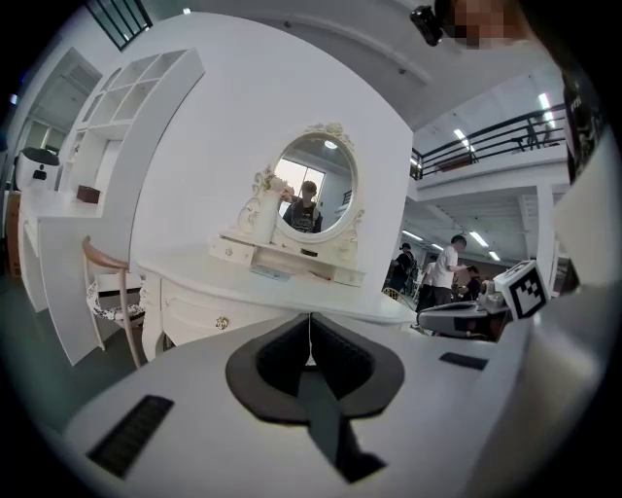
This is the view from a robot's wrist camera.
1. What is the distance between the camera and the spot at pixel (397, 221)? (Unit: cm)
90.4 cm
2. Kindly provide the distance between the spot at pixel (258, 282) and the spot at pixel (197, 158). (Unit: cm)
74.7 cm
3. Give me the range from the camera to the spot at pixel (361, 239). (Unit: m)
0.821 m
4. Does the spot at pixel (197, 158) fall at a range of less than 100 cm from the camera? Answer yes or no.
yes
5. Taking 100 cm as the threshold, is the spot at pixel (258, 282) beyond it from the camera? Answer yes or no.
no
